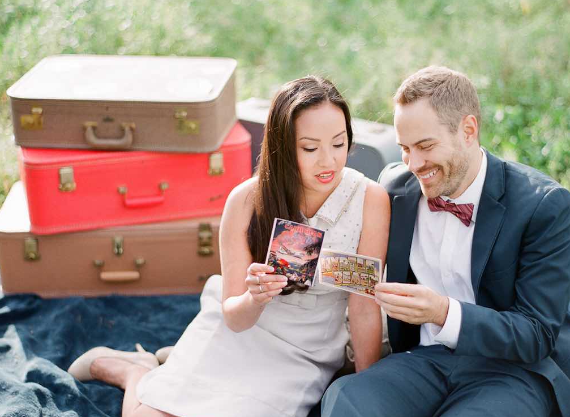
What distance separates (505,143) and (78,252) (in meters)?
3.67

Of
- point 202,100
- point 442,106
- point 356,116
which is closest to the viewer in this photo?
point 442,106

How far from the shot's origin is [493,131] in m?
6.45

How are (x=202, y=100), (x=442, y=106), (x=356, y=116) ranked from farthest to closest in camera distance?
(x=356, y=116)
(x=202, y=100)
(x=442, y=106)

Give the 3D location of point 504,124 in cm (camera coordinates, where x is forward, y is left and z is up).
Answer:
(649, -195, 75)

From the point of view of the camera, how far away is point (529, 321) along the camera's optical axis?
2.82 meters

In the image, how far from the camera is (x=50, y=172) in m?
4.32

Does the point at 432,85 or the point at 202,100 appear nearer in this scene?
the point at 432,85

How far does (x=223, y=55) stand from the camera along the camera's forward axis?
8.16 metres

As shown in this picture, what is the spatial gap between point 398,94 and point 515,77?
4620 millimetres

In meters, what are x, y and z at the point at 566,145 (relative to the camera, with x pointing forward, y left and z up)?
(6.10, -2.36, 0.53)

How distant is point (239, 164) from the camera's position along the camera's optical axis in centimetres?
467

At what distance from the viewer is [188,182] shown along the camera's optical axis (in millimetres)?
4570

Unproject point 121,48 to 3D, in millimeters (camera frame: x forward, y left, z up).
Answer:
(7256, 1587, 1555)

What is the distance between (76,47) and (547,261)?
5.31 m

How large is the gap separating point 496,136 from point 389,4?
3.76 m

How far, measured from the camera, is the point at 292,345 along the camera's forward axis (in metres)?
3.37

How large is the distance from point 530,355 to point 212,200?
93.9 inches

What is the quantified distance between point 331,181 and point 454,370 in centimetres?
94

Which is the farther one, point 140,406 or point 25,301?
point 25,301

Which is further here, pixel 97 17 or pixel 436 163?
pixel 97 17

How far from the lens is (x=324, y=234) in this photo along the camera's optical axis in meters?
2.92

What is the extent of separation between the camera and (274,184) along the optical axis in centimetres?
317
